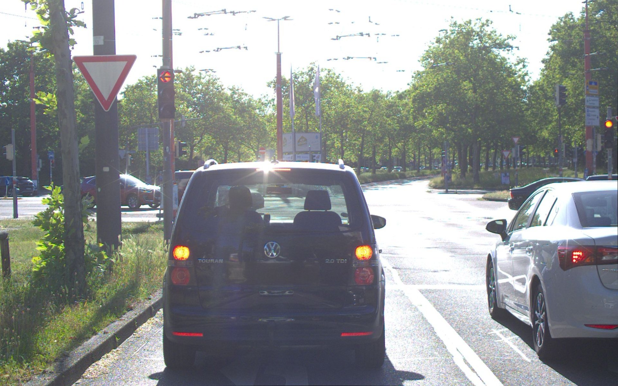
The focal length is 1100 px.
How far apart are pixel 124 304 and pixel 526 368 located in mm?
4607

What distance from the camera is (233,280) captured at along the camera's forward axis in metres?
8.02

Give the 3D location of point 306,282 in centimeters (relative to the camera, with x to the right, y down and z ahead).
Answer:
(-1, 68, 803)

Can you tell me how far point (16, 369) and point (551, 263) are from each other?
4.23m

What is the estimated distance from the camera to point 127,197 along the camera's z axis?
52.4m

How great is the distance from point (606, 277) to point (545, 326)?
1270mm

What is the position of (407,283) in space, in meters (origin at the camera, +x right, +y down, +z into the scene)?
(1.42, 1.33, 15.60)

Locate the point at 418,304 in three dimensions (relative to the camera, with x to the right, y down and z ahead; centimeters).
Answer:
(133, 137, 1321)

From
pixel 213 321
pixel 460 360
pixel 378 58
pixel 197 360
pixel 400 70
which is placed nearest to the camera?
pixel 213 321

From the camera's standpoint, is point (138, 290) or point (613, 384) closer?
point (613, 384)

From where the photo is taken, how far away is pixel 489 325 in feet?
37.3

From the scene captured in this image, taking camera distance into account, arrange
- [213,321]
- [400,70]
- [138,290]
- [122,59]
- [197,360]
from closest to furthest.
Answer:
[213,321] < [197,360] < [138,290] < [122,59] < [400,70]

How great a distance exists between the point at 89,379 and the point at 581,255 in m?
3.80

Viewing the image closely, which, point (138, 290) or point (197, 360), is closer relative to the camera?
point (197, 360)

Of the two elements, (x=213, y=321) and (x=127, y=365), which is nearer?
(x=213, y=321)

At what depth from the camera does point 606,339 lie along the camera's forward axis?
26.8ft

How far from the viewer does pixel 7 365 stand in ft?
25.6

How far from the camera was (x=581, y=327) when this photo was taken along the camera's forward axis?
830 centimetres

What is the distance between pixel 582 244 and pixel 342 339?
1970mm

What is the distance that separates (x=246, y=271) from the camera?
7.69 metres

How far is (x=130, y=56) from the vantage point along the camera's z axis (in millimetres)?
14512

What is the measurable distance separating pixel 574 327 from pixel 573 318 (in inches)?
2.5

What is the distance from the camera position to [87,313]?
416 inches
